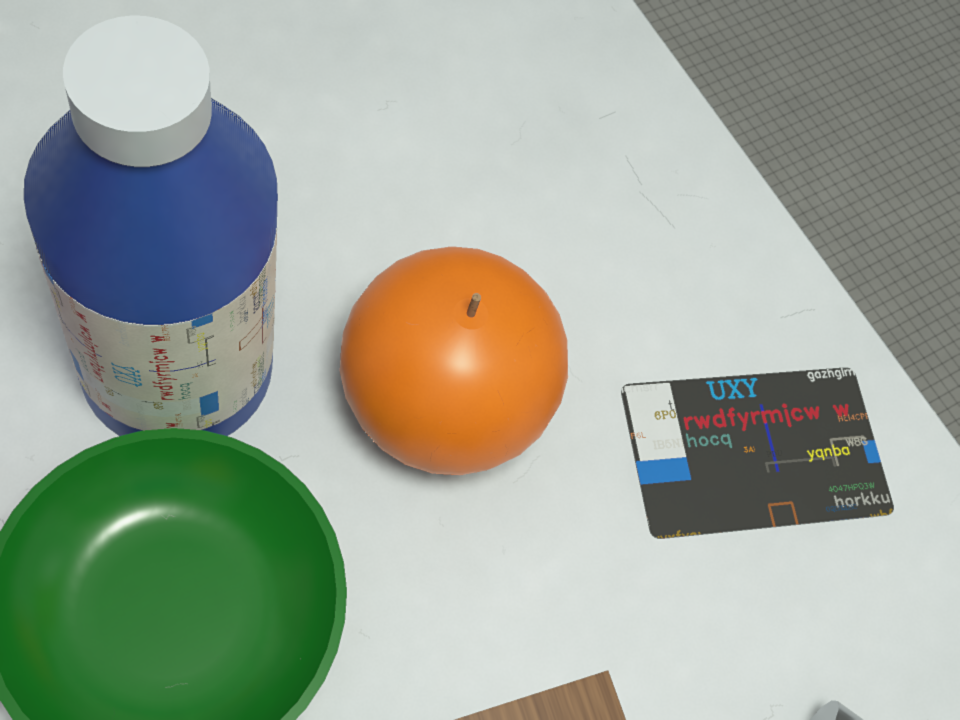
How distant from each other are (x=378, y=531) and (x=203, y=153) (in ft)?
0.484

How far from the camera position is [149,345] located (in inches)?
12.36

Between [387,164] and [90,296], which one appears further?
[387,164]

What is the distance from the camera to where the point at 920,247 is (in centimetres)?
160.4

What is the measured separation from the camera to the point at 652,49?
48.1cm

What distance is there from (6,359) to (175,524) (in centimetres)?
7.7

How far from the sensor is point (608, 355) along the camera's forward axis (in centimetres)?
42.2

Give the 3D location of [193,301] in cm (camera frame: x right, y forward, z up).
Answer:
(-6.9, 29.8, 1.4)

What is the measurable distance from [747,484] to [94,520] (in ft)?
0.677

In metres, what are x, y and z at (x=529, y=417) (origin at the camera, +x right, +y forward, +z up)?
(0.014, 0.356, -0.016)

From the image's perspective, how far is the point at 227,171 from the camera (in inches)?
11.29

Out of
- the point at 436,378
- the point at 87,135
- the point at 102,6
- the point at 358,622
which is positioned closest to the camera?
the point at 87,135

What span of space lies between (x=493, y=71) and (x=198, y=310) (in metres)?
0.201

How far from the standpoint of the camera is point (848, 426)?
0.425m

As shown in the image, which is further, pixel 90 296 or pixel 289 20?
pixel 289 20

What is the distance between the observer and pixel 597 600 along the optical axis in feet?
1.266

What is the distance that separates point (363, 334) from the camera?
355mm
